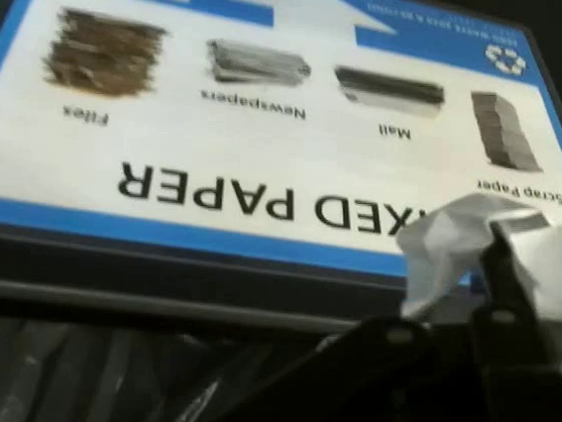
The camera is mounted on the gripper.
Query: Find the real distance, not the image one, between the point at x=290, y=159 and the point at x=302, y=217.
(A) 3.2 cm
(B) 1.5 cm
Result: A
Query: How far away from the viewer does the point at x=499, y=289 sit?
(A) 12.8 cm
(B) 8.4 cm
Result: A
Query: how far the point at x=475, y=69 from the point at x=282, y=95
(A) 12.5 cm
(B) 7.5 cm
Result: A
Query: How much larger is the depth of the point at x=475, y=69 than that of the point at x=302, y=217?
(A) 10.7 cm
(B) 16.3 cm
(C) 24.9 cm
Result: A
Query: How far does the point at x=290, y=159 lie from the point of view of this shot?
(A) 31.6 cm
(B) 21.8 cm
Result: A
